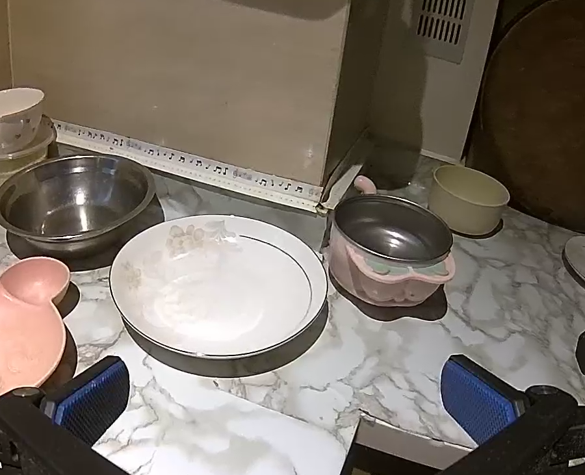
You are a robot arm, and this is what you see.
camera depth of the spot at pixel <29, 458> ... 6.9 cm
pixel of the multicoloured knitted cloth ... not in frame
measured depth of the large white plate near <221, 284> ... 47.3 cm
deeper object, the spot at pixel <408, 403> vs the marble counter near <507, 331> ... the marble counter near <507, 331>
